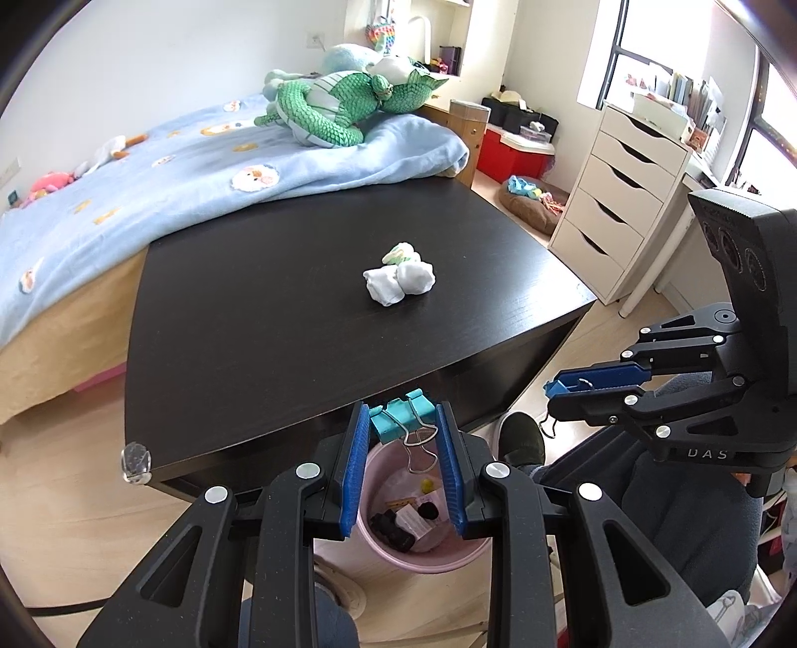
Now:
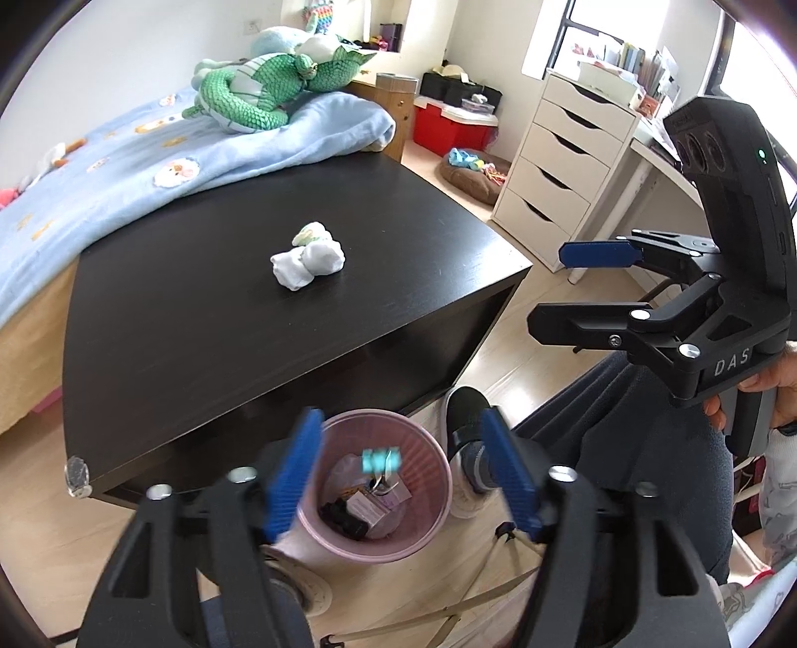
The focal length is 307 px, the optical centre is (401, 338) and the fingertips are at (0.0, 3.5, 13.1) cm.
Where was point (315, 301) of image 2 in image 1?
[405, 318]
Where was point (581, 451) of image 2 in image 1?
[630, 477]
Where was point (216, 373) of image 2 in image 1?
[304, 378]
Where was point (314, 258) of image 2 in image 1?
[408, 277]
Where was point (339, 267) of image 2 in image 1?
[429, 288]
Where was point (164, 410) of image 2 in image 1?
[243, 410]
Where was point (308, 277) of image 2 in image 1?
[400, 295]
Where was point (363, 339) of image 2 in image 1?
[451, 358]
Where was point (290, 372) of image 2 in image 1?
[381, 383]
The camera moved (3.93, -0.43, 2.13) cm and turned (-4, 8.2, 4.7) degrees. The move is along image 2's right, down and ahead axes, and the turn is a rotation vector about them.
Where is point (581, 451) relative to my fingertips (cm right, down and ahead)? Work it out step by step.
Same point in image 1: (630, 477)
Lens distortion: too large to triangulate
Depth by eye: about 22.7 cm
Right of the camera: about 16.0 cm
Down from the camera: about 10.1 cm
Offset = (right, down, depth) - fingertips = (16.0, 10.1, 22.7) - (0.0, 3.5, 13.1) = (16.0, 6.6, 9.6) cm
Between the fingers? no
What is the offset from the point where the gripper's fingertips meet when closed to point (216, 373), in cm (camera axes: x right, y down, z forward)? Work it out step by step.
Same point in image 1: (304, 378)
Lens distortion: too large to triangulate
Depth by eye: about 22.3 cm
Right of the camera: about -15.5 cm
Down from the camera: about 2.9 cm
Offset = (right, down, depth) - fingertips = (-15.5, 2.9, 22.3) - (0.0, 3.5, 13.1) = (-15.5, -0.6, 9.2) cm
Between the fingers? no
